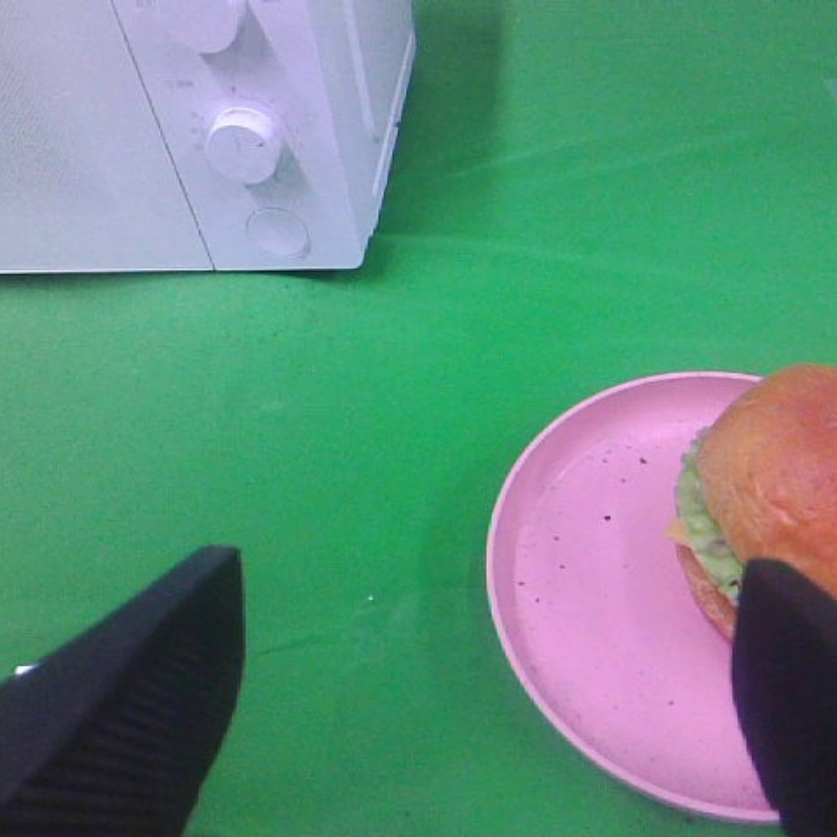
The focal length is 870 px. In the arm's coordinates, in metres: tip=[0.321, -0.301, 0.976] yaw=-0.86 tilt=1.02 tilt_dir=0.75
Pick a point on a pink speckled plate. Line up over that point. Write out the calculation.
Pink speckled plate: at (611, 646)
Spot straight below the gripper: below the image
Error right in the image ≈ 0.032 m
Error up in the image ≈ 0.097 m
Image right, in the arm's axes = (cos(yaw), sin(yaw)) = (cos(-0.86), sin(-0.86)) = (0.652, -0.758)
Image up, in the arm's axes = (-sin(yaw), cos(yaw)) = (0.758, 0.652)
Move = error right · image right + error up · image up = 0.032 · (0.652, -0.758) + 0.097 · (0.758, 0.652) = (0.094, 0.039) m
New position = tip + move = (0.321, -0.301) + (0.094, 0.039) = (0.415, -0.262) m
Distance to move = √(0.094² + 0.039²) = 0.102 m
Lined up already (within 0.02 m)? 0.102 ≥ 0.02, so no
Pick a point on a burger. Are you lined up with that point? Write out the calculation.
Burger: at (829, 471)
Spot straight below the gripper: below the image
Error right in the image ≈ 0.103 m
Error up in the image ≈ 0.118 m
Image right, in the arm's axes = (cos(yaw), sin(yaw)) = (cos(-0.86), sin(-0.86)) = (0.652, -0.758)
Image up, in the arm's axes = (-sin(yaw), cos(yaw)) = (0.758, 0.652)
Move = error right · image right + error up · image up = 0.103 · (0.652, -0.758) + 0.118 · (0.758, 0.652) = (0.157, -0.001) m
New position = tip + move = (0.321, -0.301) + (0.157, -0.001) = (0.478, -0.302) m
Distance to move = √(0.157² + (-0.001)²) = 0.157 m
Lined up (within 0.02 m)? 0.157 ≥ 0.02, so no
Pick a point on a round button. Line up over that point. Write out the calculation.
Round button: at (243, 149)
Spot straight below the gripper: below the image
Error right in the image ≈ -0.141 m
Error up in the image ≈ 0.336 m
Image right, in the arm's axes = (cos(yaw), sin(yaw)) = (cos(-0.86), sin(-0.86)) = (0.652, -0.758)
Image up, in the arm's axes = (-sin(yaw), cos(yaw)) = (0.758, 0.652)
Move = error right · image right + error up · image up = -0.141 · (0.652, -0.758) + 0.336 · (0.758, 0.652) = (0.163, 0.326) m
New position = tip + move = (0.321, -0.301) + (0.163, 0.326) = (0.484, 0.025) m
Distance to move = √(0.163² + 0.326²) = 0.364 m
Lined up already (within 0.02 m)? 0.364 ≥ 0.02, so no
